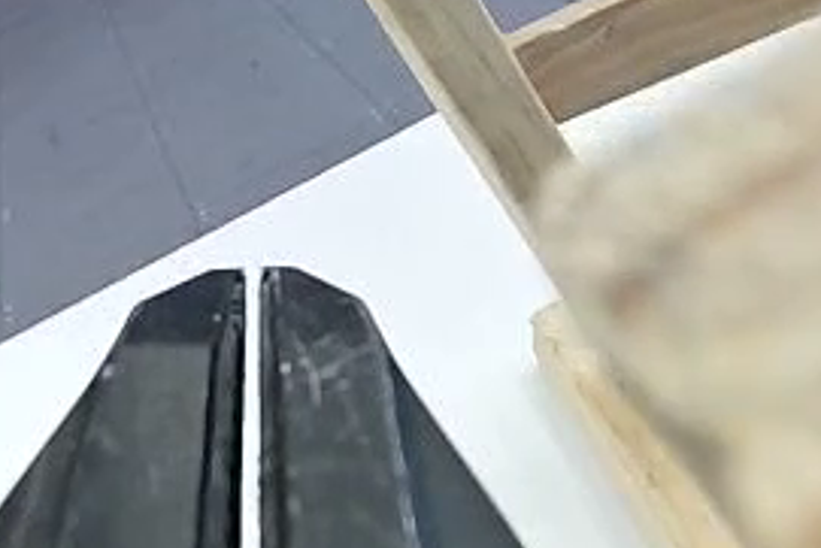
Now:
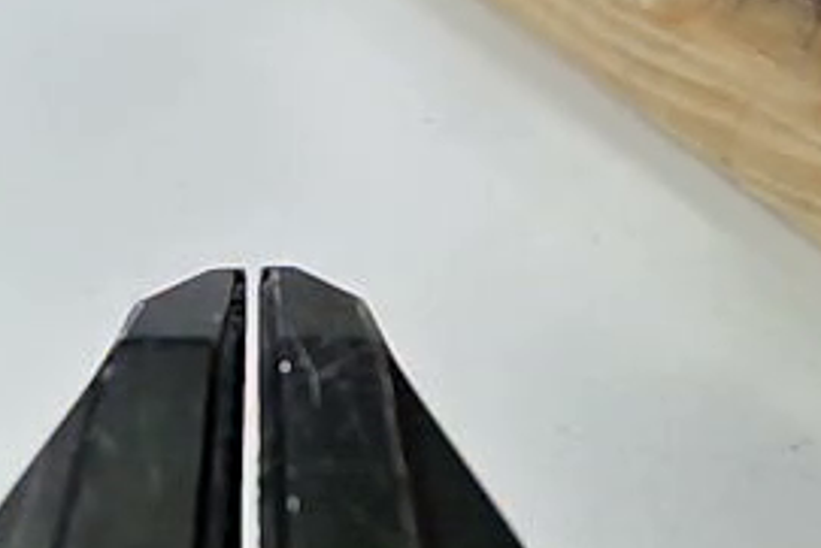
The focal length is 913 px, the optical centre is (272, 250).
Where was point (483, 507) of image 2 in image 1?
on the gripper
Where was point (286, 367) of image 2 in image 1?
on the gripper
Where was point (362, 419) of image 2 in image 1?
on the gripper
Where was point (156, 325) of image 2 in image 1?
on the gripper
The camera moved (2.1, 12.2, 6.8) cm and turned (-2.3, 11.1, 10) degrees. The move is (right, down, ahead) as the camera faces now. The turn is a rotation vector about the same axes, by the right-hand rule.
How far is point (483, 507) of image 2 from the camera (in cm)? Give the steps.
Same point in image 1: it moves with the camera, so can't triangulate
Depth by eye ≈ 6.3 cm
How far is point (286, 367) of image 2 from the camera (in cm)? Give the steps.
Same point in image 1: it moves with the camera, so can't triangulate
Depth by eye ≈ 7.2 cm
